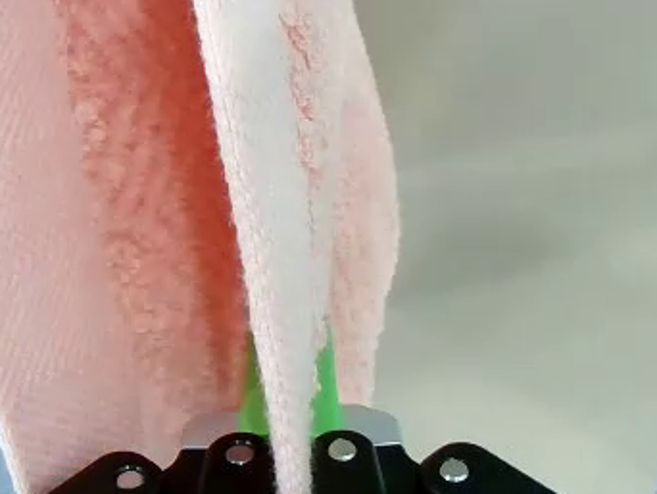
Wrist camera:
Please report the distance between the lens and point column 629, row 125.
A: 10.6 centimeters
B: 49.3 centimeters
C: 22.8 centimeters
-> B
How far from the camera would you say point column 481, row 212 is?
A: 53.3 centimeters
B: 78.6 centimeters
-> A
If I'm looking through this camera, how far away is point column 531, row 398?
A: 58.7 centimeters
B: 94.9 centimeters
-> A
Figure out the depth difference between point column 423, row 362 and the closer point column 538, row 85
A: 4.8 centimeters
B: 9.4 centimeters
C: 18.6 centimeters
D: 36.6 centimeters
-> B
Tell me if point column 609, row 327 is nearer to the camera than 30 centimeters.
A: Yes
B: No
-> B
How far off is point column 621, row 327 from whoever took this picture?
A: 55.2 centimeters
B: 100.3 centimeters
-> A
